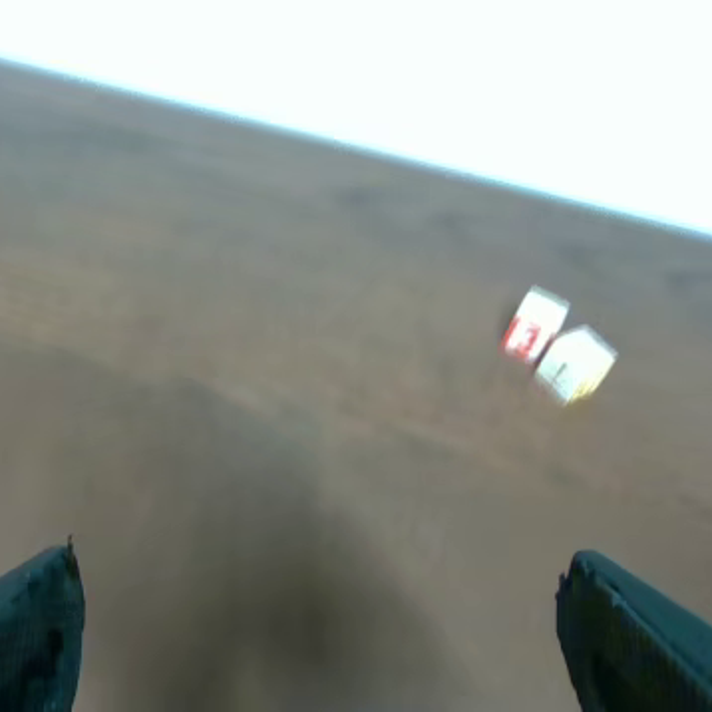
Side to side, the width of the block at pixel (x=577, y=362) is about 46 mm.
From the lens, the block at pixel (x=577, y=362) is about 407 mm away.
